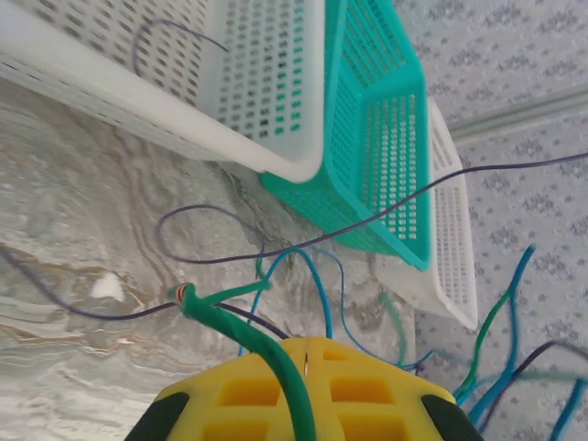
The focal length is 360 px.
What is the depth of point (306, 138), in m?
0.27
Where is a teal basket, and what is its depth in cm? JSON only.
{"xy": [377, 161], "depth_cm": 55.0}
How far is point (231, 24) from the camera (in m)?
0.34
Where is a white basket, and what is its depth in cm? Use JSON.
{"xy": [255, 94], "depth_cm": 30.3}
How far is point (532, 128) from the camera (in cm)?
71.6
